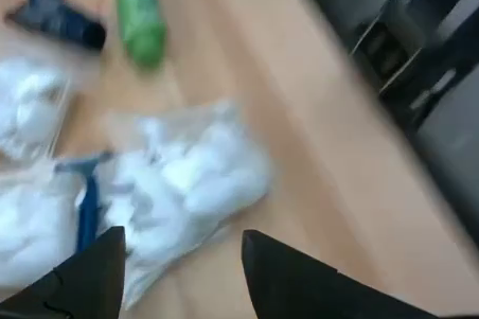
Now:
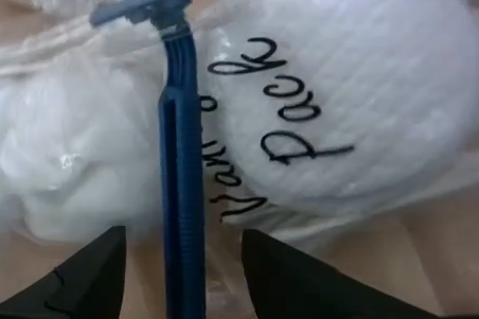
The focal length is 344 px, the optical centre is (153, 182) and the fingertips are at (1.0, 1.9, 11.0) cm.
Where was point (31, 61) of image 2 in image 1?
[0, 188]
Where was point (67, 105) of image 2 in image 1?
[20, 210]
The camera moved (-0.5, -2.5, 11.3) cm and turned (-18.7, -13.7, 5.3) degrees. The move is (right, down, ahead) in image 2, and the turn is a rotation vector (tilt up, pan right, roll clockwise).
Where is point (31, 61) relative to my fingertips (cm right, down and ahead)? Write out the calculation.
Match in image 1: (0, 188)
Lens distortion: small
Corrected for the turn = (0, 188) rotated by (18.7, 13.7, -5.3) degrees = (83, 86)
Shift in x = 83 − 31 = 52 px
Pixels from centre = 83 − 153 = -70 px
Depth = (focal length × move right − pixels from centre × move ahead) ÷ shift = (344 × (-0.5) − (-70) × 11.3) ÷ 52 = (-172 − (-791)) ÷ 52 = 619 ÷ 52 = 11.9 cm
Right of the camera = (x − centre x) × depth ÷ focal length = (31 − 153) × 11.9 ÷ 344 = -4.2 cm
Down from the camera = (y − centre y) × depth ÷ focal length = (61 − 182) × 11.9 ÷ 344 = -4.2 cm
From the fingertips = (right, down, depth) − fingertips = (-4.2, -4.2, 11.9) − (1.0, 1.9, 11.0) = (-5.2, -6.1, 0.9) cm
Between the fingers? no
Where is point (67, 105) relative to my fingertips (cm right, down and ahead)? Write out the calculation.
Match in image 1: (20, 210)
Lens distortion: small
Corrected for the turn = (20, 210) rotated by (18.7, 13.7, -5.3) degrees = (105, 105)
Shift in x = 105 − 67 = 38 px
Pixels from centre = 105 − 153 = -48 px
Depth = (focal length × move right − pixels from centre × move ahead) ÷ shift = (344 × (-0.5) − (-48) × 11.3) ÷ 38 = (-172 − (-542.4)) ÷ 38 = 370.4 ÷ 38 = 9.7 cm
Right of the camera = (x − centre x) × depth ÷ focal length = (67 − 153) × 9.7 ÷ 344 = -2.4 cm
Down from the camera = (y − centre y) × depth ÷ focal length = (105 − 182) × 9.7 ÷ 344 = -2.2 cm
From the fingertips = (right, down, depth) − fingertips = (-2.4, -2.2, 9.7) − (1.0, 1.9, 11.0) = (-3.4, -4.1, -1.3) cm
Between the fingers? no
